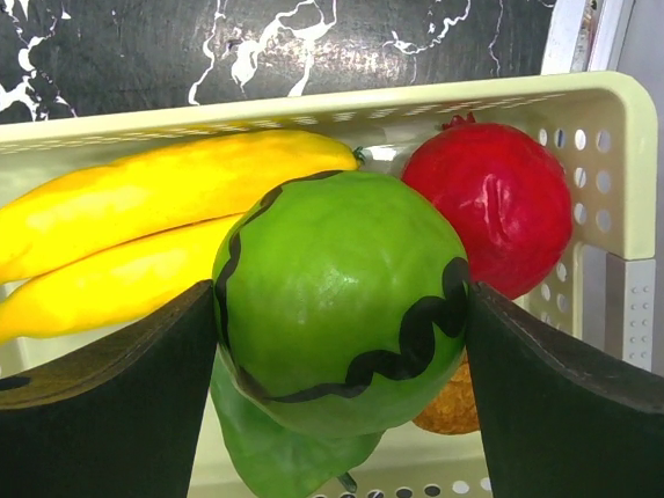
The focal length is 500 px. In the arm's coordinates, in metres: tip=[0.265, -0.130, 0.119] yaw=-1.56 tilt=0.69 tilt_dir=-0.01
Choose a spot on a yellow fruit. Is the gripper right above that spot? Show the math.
Yellow fruit: pixel (192, 182)
Going straight down, the gripper lands at: (342, 289)
Offset right in the picture ≈ -0.060 m
Offset up in the picture ≈ 0.027 m
Picture right, in the arm's axes = (cos(yaw), sin(yaw)) = (cos(-1.56), sin(-1.56)) = (0.011, -1.000)
Picture up, in the arm's axes = (-sin(yaw), cos(yaw)) = (1.000, 0.011)
Move = offset right × picture right + offset up × picture up = -0.060 × (0.011, -1.000) + 0.027 × (1.000, 0.011) = (0.026, 0.060) m
Target = tip + move = (0.265, -0.130) + (0.026, 0.060) = (0.291, -0.070) m
Length of the move = √(0.026² + 0.060²) = 0.065 m
Lined up (within 0.02 m)? 0.065 ≥ 0.02, so no
